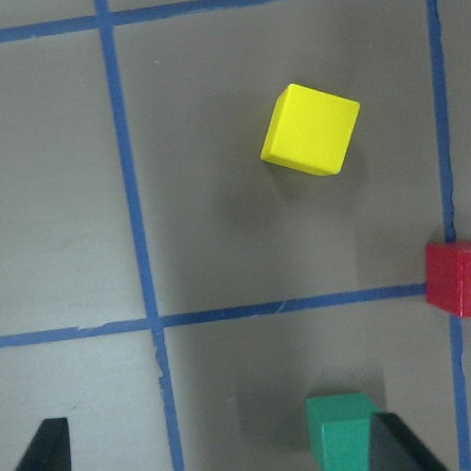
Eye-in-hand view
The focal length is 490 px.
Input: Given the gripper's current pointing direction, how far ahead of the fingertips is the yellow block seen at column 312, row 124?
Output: I'd say 7.2 in.
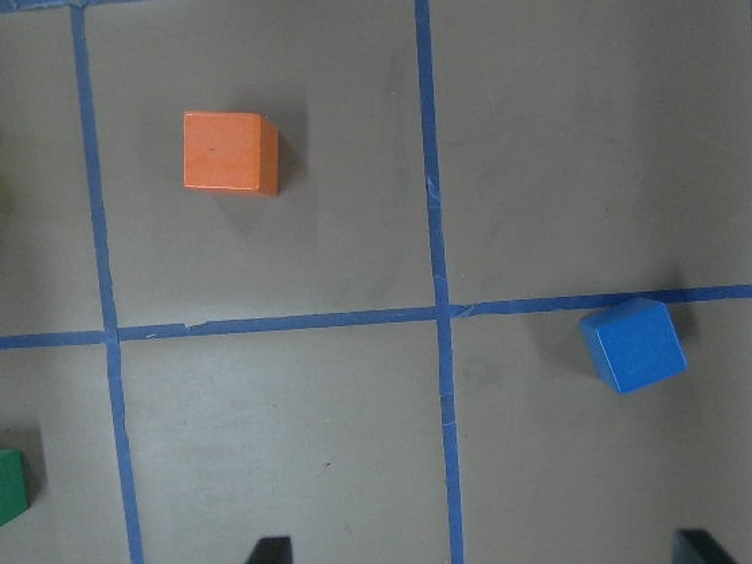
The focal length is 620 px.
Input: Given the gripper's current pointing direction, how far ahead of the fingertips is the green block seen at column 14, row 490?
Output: I'd say 11.3 in.
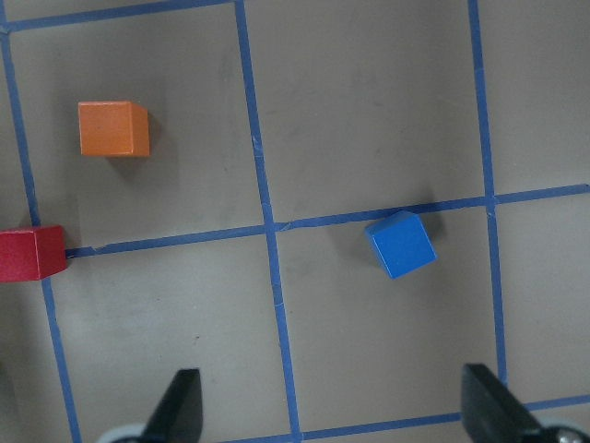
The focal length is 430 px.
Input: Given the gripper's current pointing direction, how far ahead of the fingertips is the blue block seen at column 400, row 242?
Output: I'd say 9.9 in.
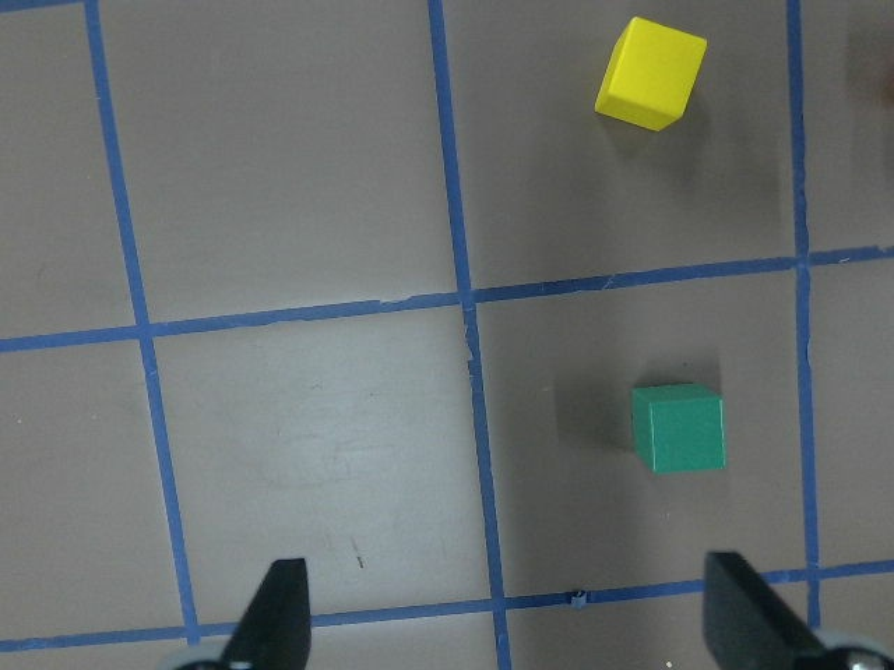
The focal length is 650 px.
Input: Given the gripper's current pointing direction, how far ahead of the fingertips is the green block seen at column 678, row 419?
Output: I'd say 10.3 in.
